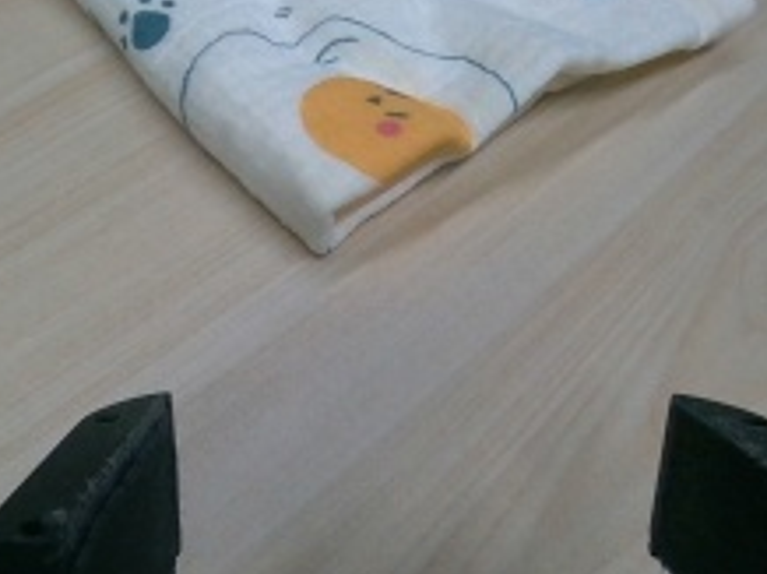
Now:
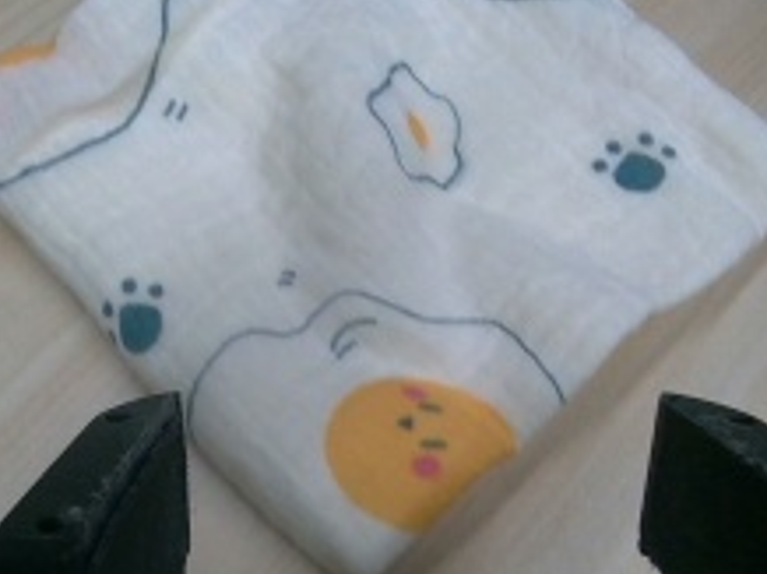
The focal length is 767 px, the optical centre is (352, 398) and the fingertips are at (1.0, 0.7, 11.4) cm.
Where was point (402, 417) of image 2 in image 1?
[372, 96]
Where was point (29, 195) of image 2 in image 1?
out of view
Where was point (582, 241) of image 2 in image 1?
[545, 18]
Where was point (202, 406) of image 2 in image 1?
[196, 80]
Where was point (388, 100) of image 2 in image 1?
out of view
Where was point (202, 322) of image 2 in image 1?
[205, 21]
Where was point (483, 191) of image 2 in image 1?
out of view
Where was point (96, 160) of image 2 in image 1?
out of view
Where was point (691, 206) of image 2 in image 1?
[642, 2]
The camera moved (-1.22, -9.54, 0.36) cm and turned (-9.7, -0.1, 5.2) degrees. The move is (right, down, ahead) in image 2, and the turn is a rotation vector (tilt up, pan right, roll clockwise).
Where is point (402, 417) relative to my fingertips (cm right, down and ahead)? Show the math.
Same point in image 1: (372, 96)
Lens distortion: small
With the camera's turn undone = (372, 96) rotated by (9.7, 0.1, -5.2) degrees = (339, -67)
Parallax in y = -67 − 417 = -484 px
Pixels from centre = -67 − 398 = -465 px
Depth = (focal length × move down − pixels from centre × move ahead) / parallax = (767 × (-9.54) − (-465) × 0.36) / (-484) = (-7317.18 − (-167.4)) / (-484) = -7149.78 / (-484) = 14.8 cm
Right of the camera = (x − centre x) × depth / focal length = (402 − 352) × 14.8 / 767 = 1.0 cm
Down from the camera = (y − centre y) × depth / focal length = (417 − 398) × 14.8 / 767 = 0.4 cm
From the fingertips = (right, down, depth) − fingertips = (1.0, 0.4, 14.8) − (1.0, 0.7, 11.4) = (0.0, -0.3, 3.4) cm
Would closing now pinch that exact spot? no
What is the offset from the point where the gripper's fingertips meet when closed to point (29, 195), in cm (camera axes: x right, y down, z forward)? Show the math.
Same point in image 1: out of view, so can't triangulate
Estimated depth ≈ 16.5 cm
Right of the camera = (x − centre x) × depth / focal length = (29 − 352) × 16.5 / 767 = -6.9 cm
Down from the camera = (y − centre y) × depth / focal length = (195 − 398) × 16.5 / 767 = -4.4 cm
From the fingertips = (right, down, depth) − fingertips = (-6.9, -4.4, 16.5) − (1.0, 0.7, 11.4) = (-7.9, -5.1, 5.1) cm
Would closing now pinch that exact spot? no
